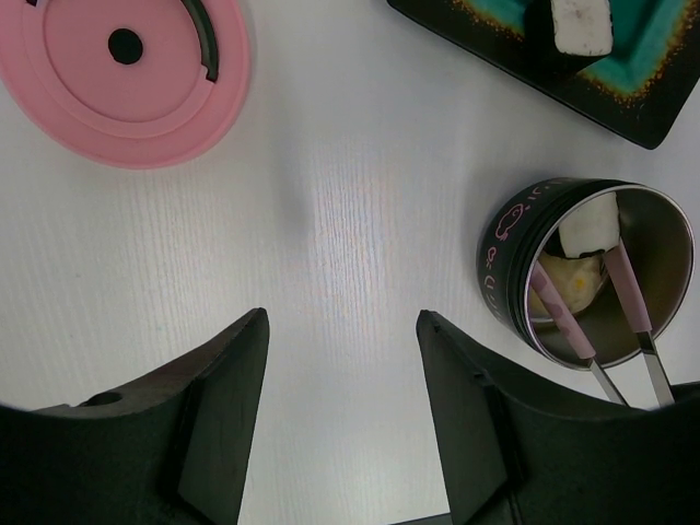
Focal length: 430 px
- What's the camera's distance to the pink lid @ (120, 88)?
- around 21.9 cm
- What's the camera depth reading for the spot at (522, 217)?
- around 26.4 cm
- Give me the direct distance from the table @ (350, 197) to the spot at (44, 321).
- around 20.2 cm
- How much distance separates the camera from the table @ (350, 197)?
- around 27.4 cm
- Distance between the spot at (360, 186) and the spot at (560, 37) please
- around 13.8 cm
